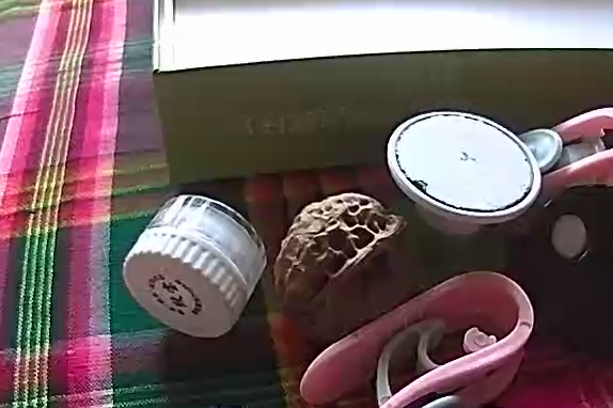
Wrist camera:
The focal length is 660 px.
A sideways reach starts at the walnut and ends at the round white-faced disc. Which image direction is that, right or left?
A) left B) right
B
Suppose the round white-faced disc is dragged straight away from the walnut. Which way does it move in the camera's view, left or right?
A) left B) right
B
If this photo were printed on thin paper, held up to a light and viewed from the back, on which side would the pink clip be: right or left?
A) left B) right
A
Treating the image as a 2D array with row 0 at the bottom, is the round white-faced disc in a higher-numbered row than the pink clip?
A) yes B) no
A
